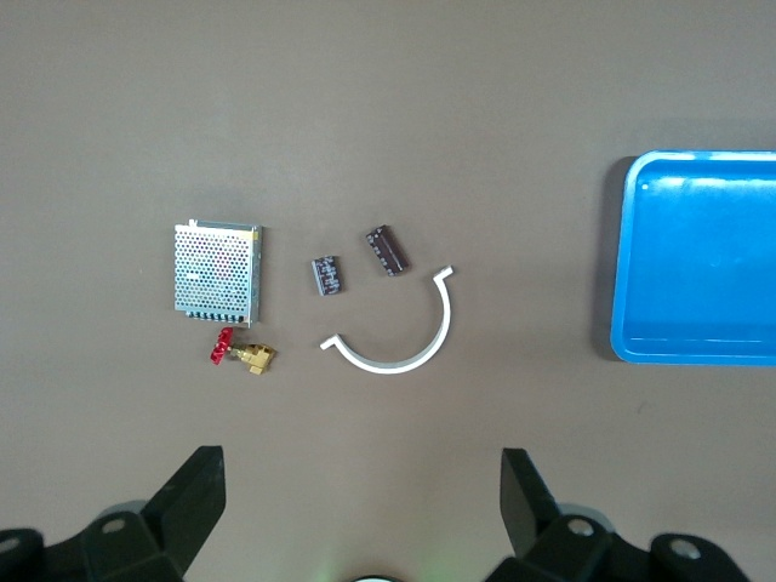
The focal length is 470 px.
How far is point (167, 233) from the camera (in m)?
0.622
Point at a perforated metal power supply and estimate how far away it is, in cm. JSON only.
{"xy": [216, 254], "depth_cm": 58.8}
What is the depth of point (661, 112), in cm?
57.5
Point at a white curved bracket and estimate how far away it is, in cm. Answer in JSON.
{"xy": [361, 363], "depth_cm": 62.0}
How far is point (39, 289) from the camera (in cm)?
64.1
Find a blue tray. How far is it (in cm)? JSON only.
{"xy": [696, 260], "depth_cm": 60.3}
